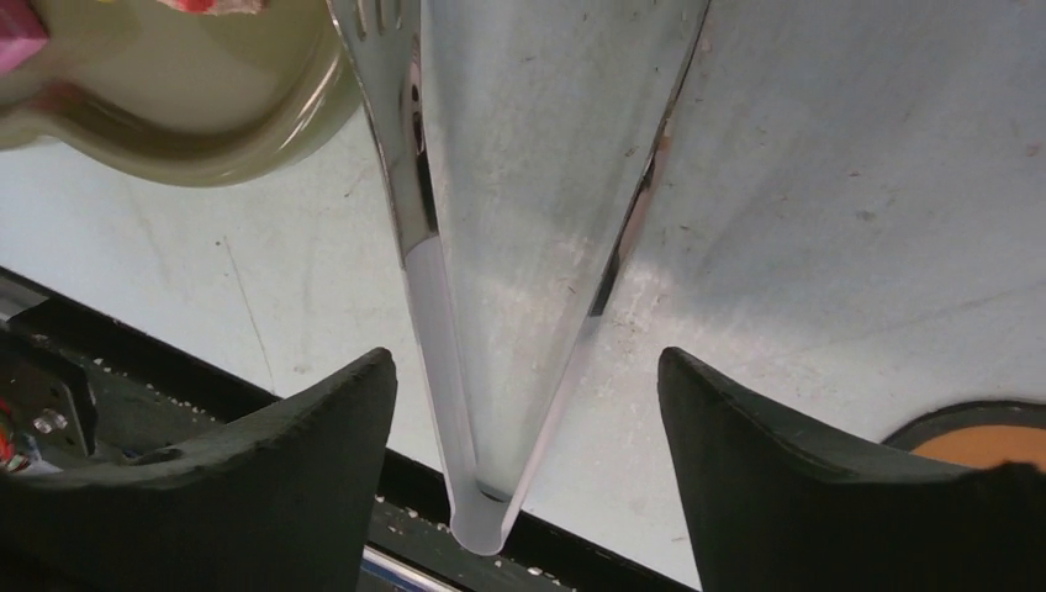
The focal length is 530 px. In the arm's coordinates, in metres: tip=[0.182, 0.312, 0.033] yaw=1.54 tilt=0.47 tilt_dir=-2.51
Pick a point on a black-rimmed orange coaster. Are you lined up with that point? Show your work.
Black-rimmed orange coaster: pixel (978, 434)
Where the gripper would land: (551, 310)
Offset right in the image ≈ 0.128 m
Offset up in the image ≈ -0.022 m
Image right, in the arm's axes = (cos(yaw), sin(yaw)) = (cos(1.54), sin(1.54)) = (0.031, 1.000)
Image up, in the arm's axes = (-sin(yaw), cos(yaw)) = (-1.000, 0.031)
Move = offset right × image right + offset up × image up = 0.128 × (0.031, 1.000) + (-0.022) × (-1.000, 0.031) = (0.026, 0.127) m
Target = tip + move = (0.182, 0.312) + (0.026, 0.127) = (0.208, 0.439) m
Distance to move = √(0.026² + 0.127²) = 0.130 m
Lined up (within 0.02 m)? 0.130 ≥ 0.02, so no
